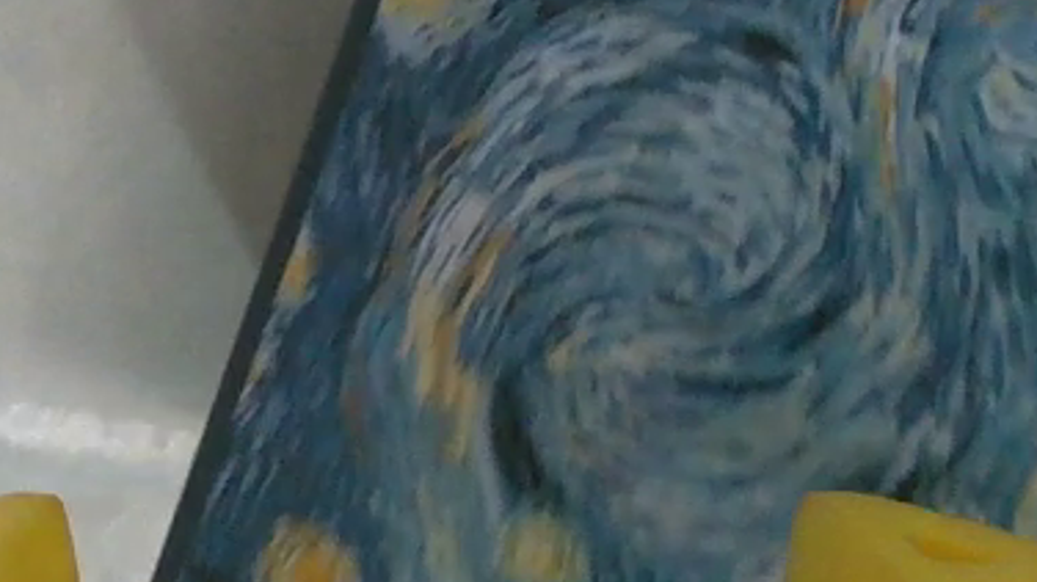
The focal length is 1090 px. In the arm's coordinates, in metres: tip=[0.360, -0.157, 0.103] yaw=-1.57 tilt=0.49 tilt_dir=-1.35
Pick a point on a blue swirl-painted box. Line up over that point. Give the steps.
Blue swirl-painted box: at (820, 111)
Where the gripper would land: (299, 378)
Gap right in the picture ≈ 0.042 m
Gap up in the picture ≈ 0.032 m
Picture right, in the arm's axes = (cos(yaw), sin(yaw)) = (cos(-1.57), sin(-1.57)) = (0.001, -1.000)
Picture up, in the arm's axes = (-sin(yaw), cos(yaw)) = (1.000, 0.001)
Move = gap right × picture right + gap up × picture up = 0.042 × (0.001, -1.000) + 0.032 × (1.000, 0.001) = (0.032, -0.042) m
Goal = tip + move = (0.360, -0.157) + (0.032, -0.042) = (0.392, -0.199) m
Length of the move = √(0.032² + (-0.042)²) = 0.053 m
Lined up already (within 0.02 m)? 0.053 ≥ 0.02, so no
